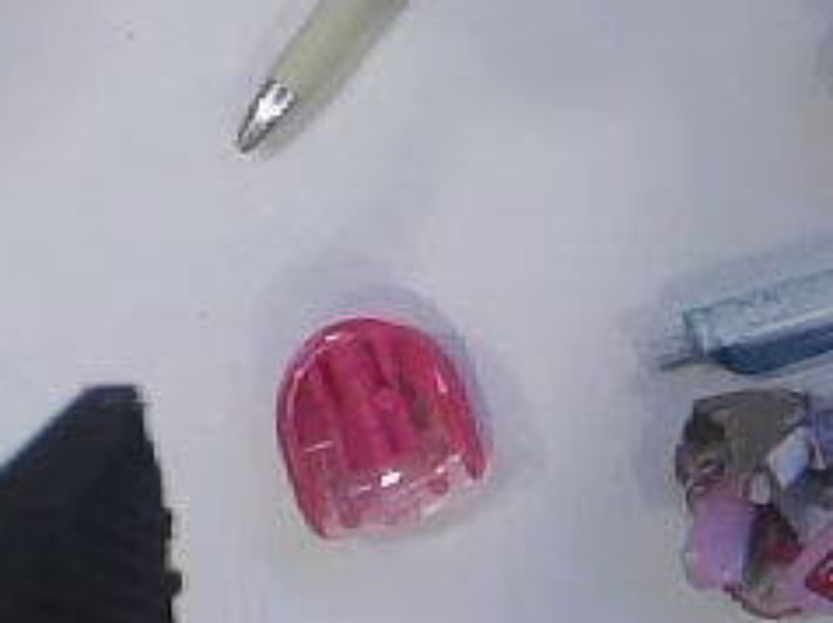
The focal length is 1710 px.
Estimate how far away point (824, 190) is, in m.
0.355
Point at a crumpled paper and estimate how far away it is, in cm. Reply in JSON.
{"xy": [806, 495], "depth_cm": 32.2}
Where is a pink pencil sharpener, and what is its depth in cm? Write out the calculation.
Location: (383, 421)
Edge pixels: (350, 320), (408, 522)
Size in pixels = sqrt((408 - 350)^2 + (522 - 320)^2) = 210 px
Physical size: about 4.1 cm
Distance from the camera = focal length * physical size / size in pixels = 1710 * 4.1 / 210 = 33.4 cm
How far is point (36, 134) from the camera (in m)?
0.373
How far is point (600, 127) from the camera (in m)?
0.362
